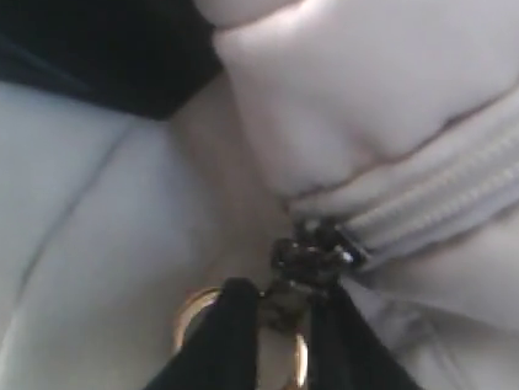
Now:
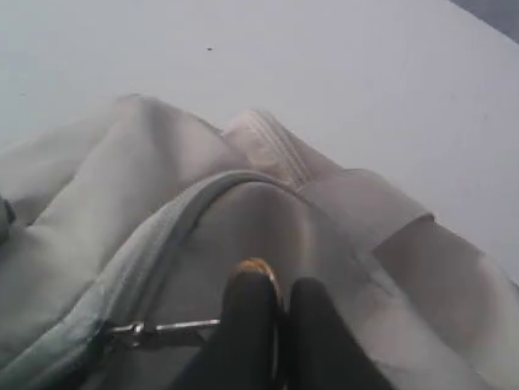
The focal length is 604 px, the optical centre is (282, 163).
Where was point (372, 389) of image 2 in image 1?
on the gripper
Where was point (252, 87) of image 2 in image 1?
out of view
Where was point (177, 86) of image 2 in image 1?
out of view
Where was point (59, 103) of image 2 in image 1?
out of view
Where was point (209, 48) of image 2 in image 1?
out of view
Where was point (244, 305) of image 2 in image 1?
on the gripper
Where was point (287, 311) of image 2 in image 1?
on the gripper
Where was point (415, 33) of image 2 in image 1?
out of view
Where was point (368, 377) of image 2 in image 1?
on the gripper
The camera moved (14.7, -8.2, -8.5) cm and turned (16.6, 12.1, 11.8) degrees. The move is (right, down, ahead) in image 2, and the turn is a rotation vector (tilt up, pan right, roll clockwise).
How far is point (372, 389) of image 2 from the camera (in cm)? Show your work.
Same point in image 1: it moves with the camera, so can't triangulate
Estimated depth ~ 7.9 cm
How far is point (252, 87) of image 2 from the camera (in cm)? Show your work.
Same point in image 1: out of view, so can't triangulate
Estimated depth ~ 46.2 cm
